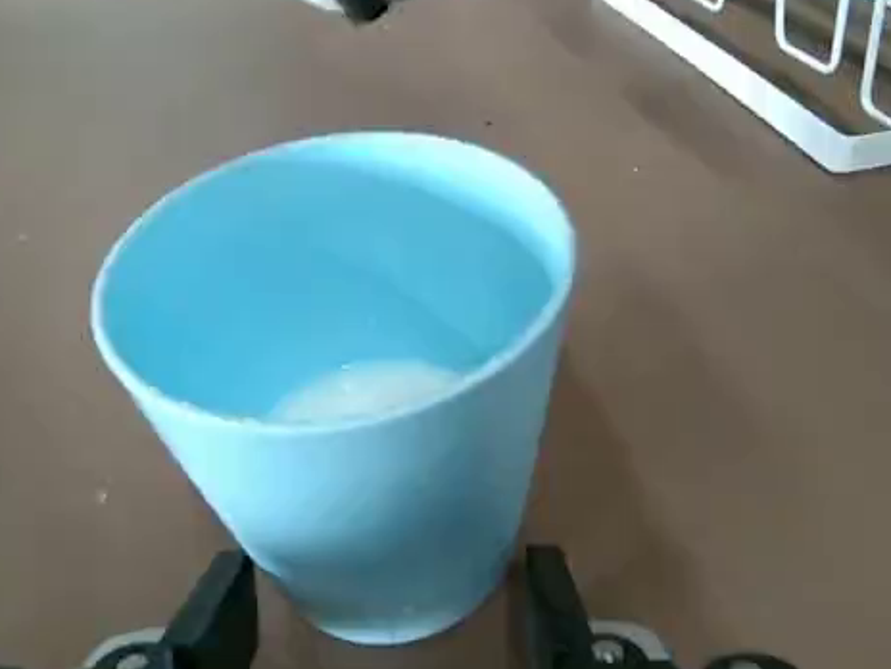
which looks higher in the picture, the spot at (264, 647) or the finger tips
the finger tips
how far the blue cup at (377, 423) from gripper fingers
76 millimeters
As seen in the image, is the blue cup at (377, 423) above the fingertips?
yes
